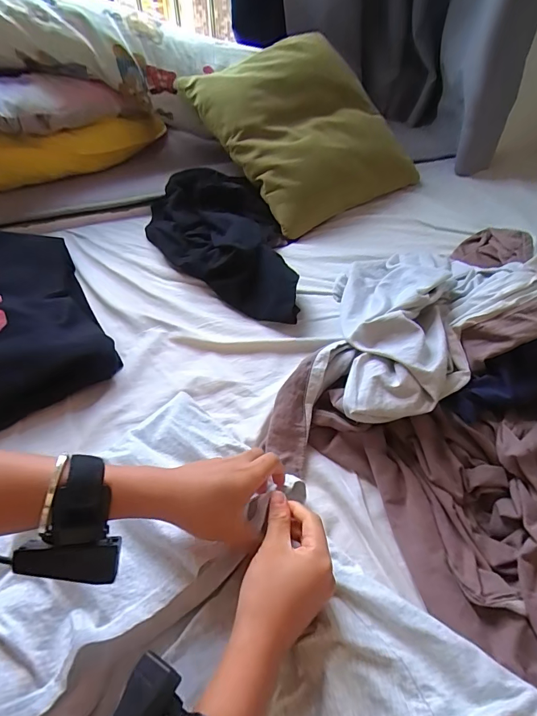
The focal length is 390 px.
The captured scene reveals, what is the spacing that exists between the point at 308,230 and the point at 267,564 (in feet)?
2.09

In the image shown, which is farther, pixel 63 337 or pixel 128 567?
pixel 63 337

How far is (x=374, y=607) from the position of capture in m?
0.33

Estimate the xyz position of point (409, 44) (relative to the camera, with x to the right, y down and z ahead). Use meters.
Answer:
(0.376, -0.834, 1.040)

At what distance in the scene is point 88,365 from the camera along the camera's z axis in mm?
493

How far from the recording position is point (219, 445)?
1.417ft

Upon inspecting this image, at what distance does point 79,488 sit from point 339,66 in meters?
0.97

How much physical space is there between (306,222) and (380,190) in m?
0.22

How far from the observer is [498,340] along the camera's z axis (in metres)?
0.45

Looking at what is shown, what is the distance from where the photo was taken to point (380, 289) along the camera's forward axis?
535 millimetres

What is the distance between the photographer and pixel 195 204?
0.78 metres

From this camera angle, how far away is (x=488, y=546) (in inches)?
14.58

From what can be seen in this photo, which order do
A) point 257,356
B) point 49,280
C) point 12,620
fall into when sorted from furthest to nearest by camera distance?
point 49,280
point 257,356
point 12,620

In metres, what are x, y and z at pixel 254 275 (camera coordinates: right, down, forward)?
(-0.021, -0.127, 0.602)

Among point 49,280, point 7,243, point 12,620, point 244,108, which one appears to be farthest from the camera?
point 244,108

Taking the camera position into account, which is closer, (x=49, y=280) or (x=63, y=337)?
(x=63, y=337)

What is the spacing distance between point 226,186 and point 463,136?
1.887 ft

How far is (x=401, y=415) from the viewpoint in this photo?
402 millimetres

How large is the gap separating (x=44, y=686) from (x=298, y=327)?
463 millimetres

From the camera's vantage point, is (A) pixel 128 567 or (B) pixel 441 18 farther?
(B) pixel 441 18

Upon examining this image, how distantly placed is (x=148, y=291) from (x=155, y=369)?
0.19 meters

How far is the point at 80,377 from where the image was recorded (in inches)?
19.66

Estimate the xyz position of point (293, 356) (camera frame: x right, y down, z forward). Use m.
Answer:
(0.036, -0.003, 0.551)
